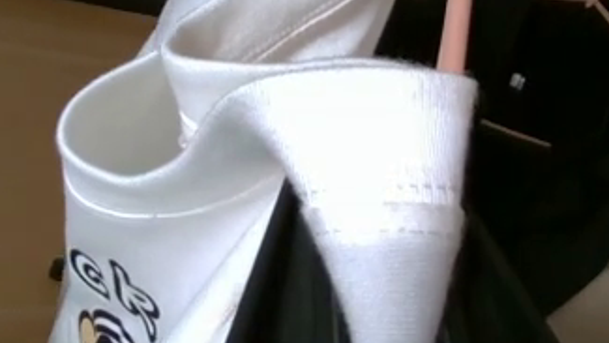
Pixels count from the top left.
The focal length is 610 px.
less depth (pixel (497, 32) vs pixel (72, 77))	Pixel (497, 32).
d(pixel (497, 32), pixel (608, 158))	0.20 meters.
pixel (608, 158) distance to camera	0.62 meters.
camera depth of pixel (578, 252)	0.70 meters.
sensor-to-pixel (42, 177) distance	1.48 meters.
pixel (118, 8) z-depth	1.93 meters.
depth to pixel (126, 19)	1.92 meters.
